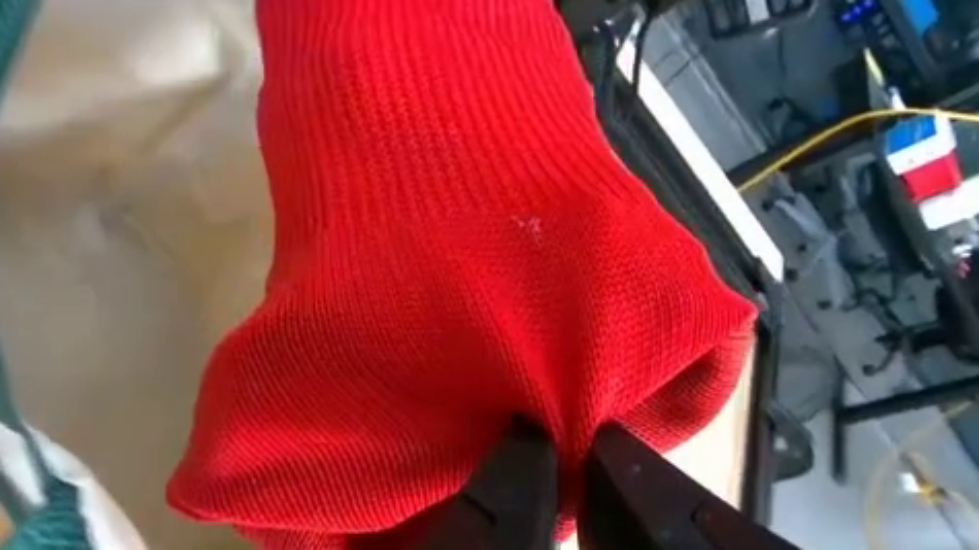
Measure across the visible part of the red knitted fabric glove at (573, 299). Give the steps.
Physical span ≈ 8.7 cm
Edge pixels: (278, 246), (748, 331)
Apparent span = √((748 − 278)² + (331 − 246)²) = 478 px
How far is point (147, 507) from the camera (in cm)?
23.6
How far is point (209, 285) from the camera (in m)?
0.28
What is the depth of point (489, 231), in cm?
11.6
